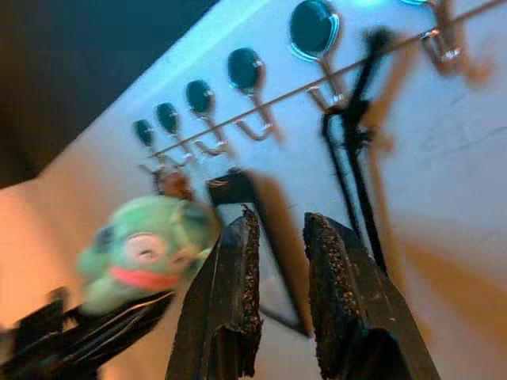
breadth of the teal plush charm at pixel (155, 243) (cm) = 6.0
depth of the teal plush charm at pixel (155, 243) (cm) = 19.3
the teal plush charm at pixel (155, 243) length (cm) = 9.0
